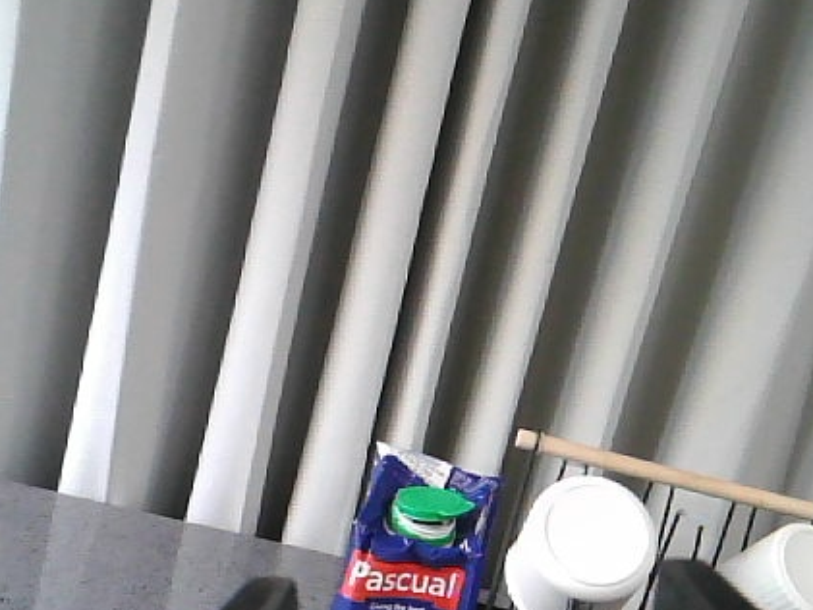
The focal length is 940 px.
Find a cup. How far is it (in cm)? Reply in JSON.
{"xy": [580, 558], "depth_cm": 61.1}
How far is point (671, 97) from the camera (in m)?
0.781
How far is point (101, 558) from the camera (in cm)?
70.0
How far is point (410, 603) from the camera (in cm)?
40.1
